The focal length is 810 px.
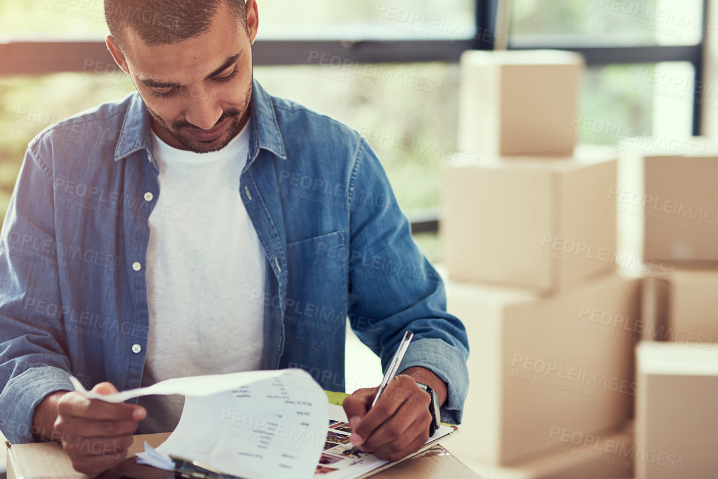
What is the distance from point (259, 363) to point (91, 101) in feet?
3.78

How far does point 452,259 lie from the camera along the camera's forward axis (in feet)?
7.32

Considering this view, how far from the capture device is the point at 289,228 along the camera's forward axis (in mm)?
1255

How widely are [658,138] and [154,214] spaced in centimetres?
186

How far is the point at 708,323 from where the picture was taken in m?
2.31

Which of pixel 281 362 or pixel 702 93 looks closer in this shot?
pixel 281 362

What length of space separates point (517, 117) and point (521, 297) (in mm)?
483

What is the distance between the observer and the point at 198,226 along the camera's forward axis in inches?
48.6

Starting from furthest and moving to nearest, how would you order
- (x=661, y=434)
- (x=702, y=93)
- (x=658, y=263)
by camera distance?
1. (x=702, y=93)
2. (x=658, y=263)
3. (x=661, y=434)

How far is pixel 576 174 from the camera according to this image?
211 centimetres

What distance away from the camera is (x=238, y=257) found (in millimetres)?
1240

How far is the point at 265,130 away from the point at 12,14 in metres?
1.04

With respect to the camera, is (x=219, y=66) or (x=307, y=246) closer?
(x=219, y=66)

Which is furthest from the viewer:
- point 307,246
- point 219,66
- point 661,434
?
point 661,434

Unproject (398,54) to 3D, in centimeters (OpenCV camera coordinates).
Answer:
(12, -57, 246)

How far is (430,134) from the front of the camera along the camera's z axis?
2814mm

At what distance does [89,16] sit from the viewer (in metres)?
2.04

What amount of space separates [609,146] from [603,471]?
143 cm

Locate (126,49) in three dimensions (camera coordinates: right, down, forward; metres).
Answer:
(-0.32, -0.26, 1.09)

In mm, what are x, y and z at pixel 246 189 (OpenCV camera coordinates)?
(-172, -77, 1234)

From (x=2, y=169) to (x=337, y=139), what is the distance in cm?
113

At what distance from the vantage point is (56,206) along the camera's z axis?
47.1 inches
